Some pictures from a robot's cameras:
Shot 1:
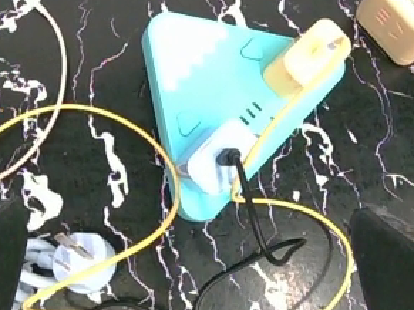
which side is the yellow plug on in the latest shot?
Right.
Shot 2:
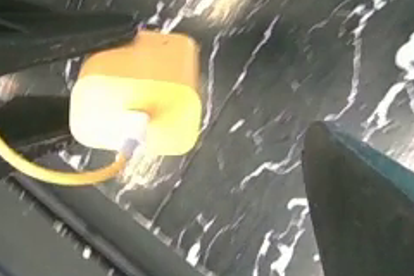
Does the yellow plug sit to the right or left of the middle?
Left.
